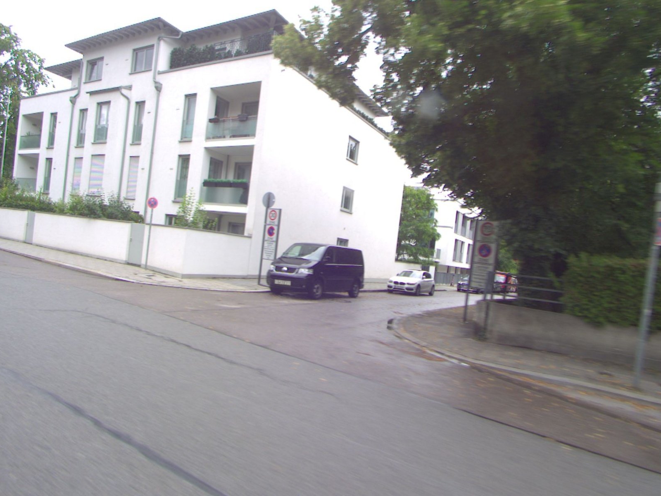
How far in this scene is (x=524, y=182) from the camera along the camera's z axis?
31.8 ft

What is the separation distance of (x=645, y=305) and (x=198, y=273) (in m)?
13.1

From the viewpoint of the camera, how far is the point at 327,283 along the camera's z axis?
1438 centimetres

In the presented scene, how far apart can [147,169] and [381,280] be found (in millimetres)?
16528

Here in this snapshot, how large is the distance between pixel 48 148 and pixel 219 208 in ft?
54.1

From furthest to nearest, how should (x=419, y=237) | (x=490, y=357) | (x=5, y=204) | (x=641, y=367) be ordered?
(x=419, y=237) > (x=5, y=204) > (x=490, y=357) > (x=641, y=367)

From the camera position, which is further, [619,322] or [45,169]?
[45,169]

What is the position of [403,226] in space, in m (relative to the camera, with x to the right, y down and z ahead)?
(5.95, -1.71, 33.65)

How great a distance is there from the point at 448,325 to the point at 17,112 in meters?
39.8

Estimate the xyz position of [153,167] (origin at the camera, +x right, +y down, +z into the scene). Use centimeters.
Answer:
(-918, -401, 2112)

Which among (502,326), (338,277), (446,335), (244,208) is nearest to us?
(502,326)

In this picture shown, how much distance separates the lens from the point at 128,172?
22.2m

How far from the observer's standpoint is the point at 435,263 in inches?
1591

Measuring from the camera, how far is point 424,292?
23.5 metres

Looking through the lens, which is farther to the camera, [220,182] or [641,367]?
[220,182]

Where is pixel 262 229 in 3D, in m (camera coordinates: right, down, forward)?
(-3.00, -0.77, 17.91)

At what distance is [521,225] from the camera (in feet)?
31.1

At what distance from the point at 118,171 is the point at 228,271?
35.2ft

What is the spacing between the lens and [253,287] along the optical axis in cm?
1482

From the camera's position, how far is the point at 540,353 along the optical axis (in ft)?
27.7

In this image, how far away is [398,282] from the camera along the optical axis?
897 inches

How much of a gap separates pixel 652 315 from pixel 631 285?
23.7 inches

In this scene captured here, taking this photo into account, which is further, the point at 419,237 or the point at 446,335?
the point at 419,237
